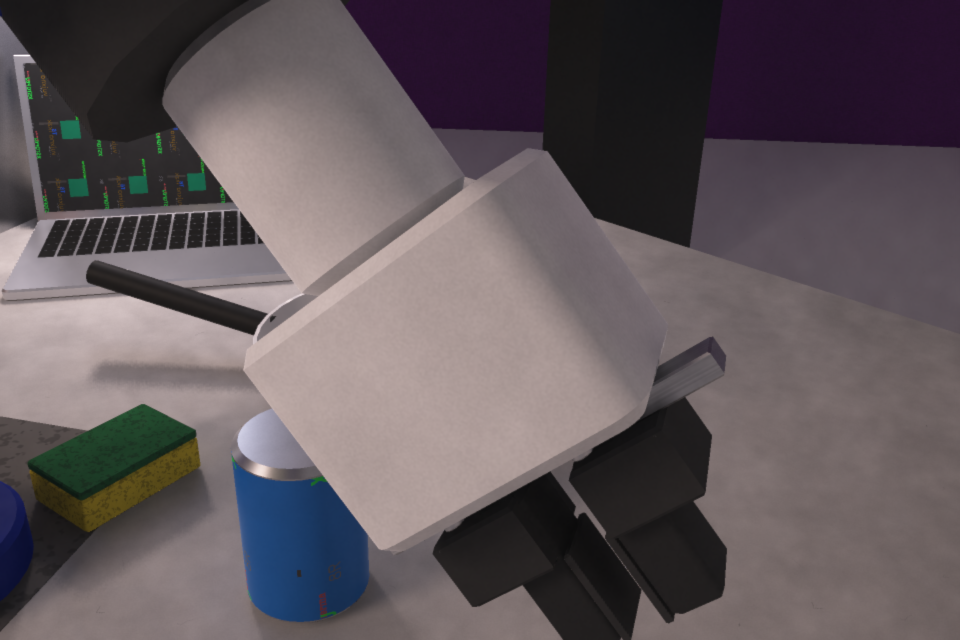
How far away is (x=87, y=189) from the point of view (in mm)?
1082

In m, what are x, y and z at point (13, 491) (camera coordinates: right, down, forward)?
(-0.298, 0.110, 0.591)

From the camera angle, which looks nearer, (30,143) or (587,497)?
(587,497)

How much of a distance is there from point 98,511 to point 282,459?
0.610 ft

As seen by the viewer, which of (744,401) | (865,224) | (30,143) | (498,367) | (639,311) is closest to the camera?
(498,367)

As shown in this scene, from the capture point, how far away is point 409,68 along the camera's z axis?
377.2cm

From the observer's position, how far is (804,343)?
87.3 cm

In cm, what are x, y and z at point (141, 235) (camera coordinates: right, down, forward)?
(-38.1, -9.5, 104.1)

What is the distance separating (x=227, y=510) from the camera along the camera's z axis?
63.3 cm

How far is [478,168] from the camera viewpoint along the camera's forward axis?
3397 mm

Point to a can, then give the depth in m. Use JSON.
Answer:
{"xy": [294, 528], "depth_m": 0.505}

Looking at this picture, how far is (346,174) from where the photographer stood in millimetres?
181

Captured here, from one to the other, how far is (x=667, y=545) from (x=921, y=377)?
0.714m

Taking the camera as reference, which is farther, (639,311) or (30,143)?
(30,143)

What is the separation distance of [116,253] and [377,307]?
2.951 feet

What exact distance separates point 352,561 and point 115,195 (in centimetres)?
71.8

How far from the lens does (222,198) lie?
111.9cm

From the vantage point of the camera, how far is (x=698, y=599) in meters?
0.200
